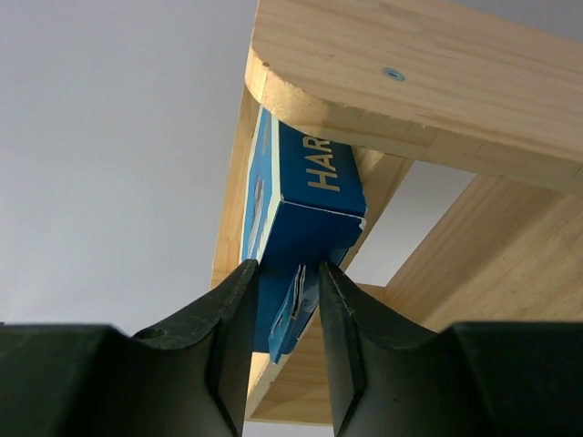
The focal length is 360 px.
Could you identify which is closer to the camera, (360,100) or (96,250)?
(360,100)

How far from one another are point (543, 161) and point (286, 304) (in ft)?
0.38

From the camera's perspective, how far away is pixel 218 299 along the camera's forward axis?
0.10 meters

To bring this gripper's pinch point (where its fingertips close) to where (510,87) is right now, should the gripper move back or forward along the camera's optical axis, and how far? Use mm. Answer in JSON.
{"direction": "forward", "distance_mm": 20}

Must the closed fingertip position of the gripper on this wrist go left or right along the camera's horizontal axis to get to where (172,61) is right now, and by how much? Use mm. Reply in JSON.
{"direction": "left", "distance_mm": 127}

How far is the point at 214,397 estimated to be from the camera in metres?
0.06

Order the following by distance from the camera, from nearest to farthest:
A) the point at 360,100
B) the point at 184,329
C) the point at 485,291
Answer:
the point at 184,329 → the point at 360,100 → the point at 485,291

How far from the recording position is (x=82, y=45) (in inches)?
14.87

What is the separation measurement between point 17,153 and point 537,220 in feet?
2.01

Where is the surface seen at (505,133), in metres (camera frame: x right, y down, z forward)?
(0.081, -0.032, 0.133)

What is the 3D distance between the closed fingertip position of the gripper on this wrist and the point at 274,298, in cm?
1.9

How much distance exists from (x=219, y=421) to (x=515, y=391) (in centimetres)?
5.8

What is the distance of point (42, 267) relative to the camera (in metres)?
0.68

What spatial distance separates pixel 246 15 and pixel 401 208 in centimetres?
35.8

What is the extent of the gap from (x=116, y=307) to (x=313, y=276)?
0.79m

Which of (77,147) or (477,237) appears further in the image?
(77,147)

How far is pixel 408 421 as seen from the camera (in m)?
0.04

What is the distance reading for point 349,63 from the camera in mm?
142

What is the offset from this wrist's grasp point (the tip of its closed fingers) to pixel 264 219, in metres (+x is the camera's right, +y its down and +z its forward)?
(-0.008, -0.018, 0.000)

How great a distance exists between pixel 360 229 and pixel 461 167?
0.05 meters

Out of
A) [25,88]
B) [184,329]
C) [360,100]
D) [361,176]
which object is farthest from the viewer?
[25,88]

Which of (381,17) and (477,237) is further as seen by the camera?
(477,237)

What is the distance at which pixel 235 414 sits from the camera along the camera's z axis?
85mm

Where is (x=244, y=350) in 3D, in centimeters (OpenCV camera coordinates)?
(-1.2, 3.7, 9.9)

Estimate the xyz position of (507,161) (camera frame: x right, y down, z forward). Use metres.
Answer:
(0.082, -0.021, 0.133)

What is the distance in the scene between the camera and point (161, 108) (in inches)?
17.29

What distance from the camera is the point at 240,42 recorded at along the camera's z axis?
1.263 ft
